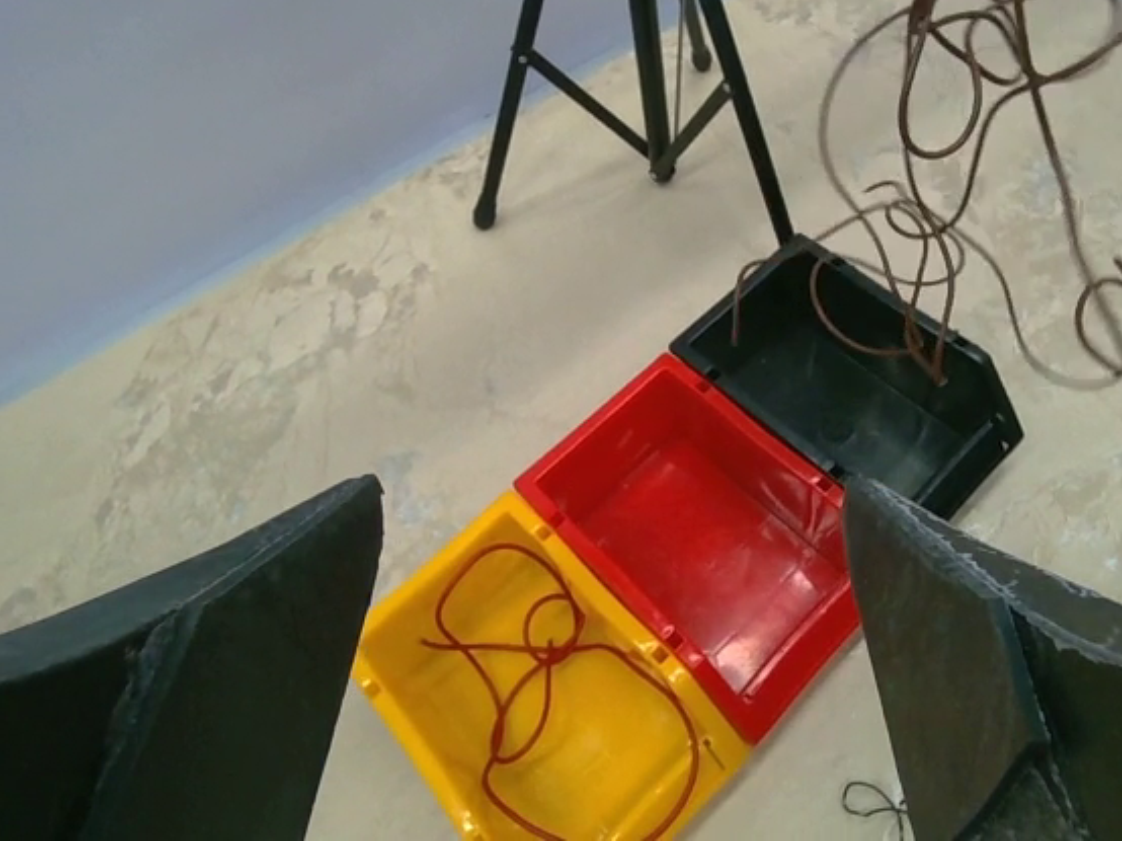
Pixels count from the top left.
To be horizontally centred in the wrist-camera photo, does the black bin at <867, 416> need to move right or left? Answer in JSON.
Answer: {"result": "left"}
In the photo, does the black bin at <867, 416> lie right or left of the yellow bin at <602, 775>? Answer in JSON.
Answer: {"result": "right"}
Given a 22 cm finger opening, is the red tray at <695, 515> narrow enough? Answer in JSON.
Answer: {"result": true}
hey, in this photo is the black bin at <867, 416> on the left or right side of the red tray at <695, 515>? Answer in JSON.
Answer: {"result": "right"}
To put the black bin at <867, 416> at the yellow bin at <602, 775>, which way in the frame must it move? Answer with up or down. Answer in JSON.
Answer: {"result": "down"}
